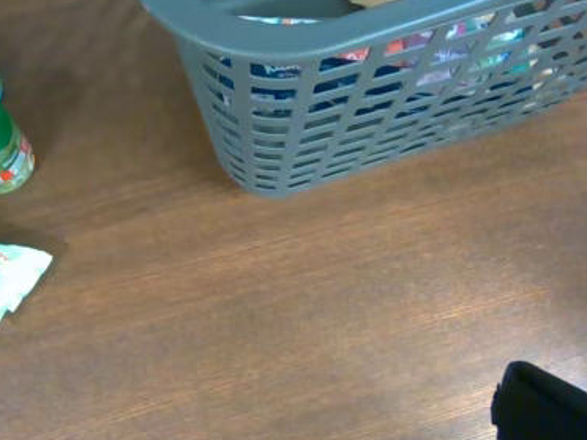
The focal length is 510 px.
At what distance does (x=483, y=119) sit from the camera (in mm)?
461

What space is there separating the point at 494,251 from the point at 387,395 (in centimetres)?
16.7

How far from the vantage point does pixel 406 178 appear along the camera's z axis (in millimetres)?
505

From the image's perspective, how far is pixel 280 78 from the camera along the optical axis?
0.885 feet

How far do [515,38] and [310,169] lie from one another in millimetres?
174

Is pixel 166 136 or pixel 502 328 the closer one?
pixel 502 328

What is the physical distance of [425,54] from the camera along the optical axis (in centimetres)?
28.8

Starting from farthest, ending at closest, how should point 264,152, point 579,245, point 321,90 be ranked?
point 579,245 > point 264,152 > point 321,90

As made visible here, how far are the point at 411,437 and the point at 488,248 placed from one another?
0.600 ft

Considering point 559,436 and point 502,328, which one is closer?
point 559,436

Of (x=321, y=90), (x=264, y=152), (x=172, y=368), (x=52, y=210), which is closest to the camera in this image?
(x=321, y=90)

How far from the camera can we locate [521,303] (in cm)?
47.0

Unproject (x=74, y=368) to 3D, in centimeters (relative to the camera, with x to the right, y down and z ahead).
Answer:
(-18.2, 12.4, 41.3)

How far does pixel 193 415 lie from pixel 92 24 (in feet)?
1.37

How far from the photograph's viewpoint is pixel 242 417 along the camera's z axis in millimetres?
413

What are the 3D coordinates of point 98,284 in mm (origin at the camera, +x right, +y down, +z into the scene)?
(-172, 57, 440)

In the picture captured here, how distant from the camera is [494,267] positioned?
480 millimetres

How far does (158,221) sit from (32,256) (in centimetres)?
11.2

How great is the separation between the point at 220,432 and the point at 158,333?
9.5cm

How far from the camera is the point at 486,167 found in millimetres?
517

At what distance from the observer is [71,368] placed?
1.353 feet

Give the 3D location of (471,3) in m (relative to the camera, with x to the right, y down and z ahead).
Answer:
(0.078, -0.096, 0.232)
